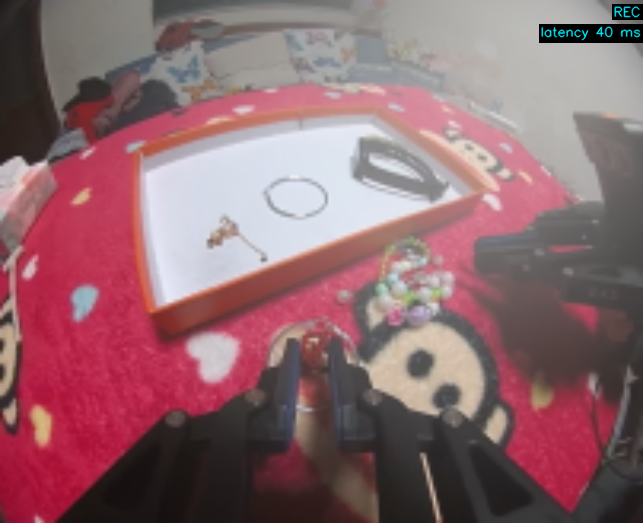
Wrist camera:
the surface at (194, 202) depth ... 195 mm
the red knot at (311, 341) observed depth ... 125 mm
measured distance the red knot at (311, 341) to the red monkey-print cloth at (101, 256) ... 182 mm
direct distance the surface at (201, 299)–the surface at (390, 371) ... 108 mm
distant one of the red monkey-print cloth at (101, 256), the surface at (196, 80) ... the surface at (196, 80)
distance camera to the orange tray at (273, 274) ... 138 mm
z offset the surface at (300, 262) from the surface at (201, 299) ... 23 mm
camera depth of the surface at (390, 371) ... 135 mm
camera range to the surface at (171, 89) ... 1067 mm
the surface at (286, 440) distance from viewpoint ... 65 mm
